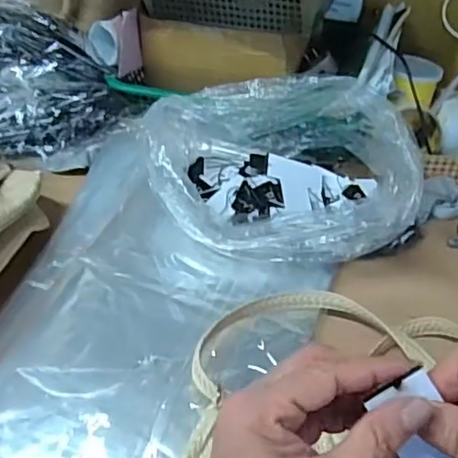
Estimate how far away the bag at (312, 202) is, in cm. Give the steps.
Edges: (147, 169), (422, 169)
True span ≈ 29.0 cm
Apparent span = 422 - 147 = 275 px
Focal length ≈ 590 px
Depth = focal length · true span / apparent span = 590 · 29.0 / 275 = 62.2 cm
